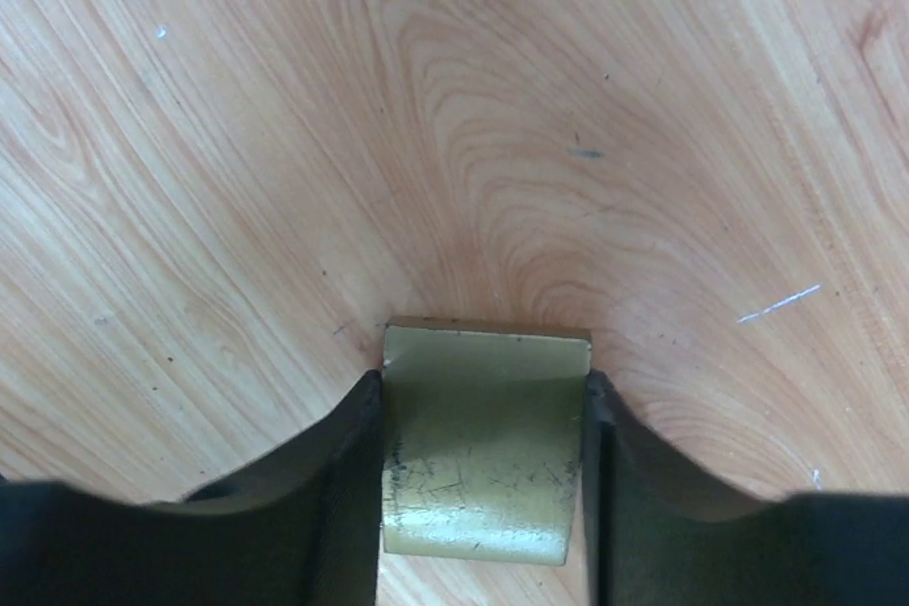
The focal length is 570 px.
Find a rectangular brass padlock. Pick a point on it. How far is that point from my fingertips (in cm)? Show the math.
Where the fingertips would meet: at (492, 386), depth ≈ 14.9 cm
Rectangular brass padlock: at (484, 380), depth ≈ 13.9 cm
Forward = object depth - fingertip depth = 13.9 - 14.9 = -1.0 cm
Right of the fingertips ≈ -0.2 cm
Down from the fingertips ≈ -0.3 cm
Total distance = √(forward² + right² + down²) = √((-1.0)² + (-0.2)² + (-0.3)²) = 1.1 cm
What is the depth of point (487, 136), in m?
0.135
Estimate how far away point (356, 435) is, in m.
0.101
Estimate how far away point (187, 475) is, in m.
0.162
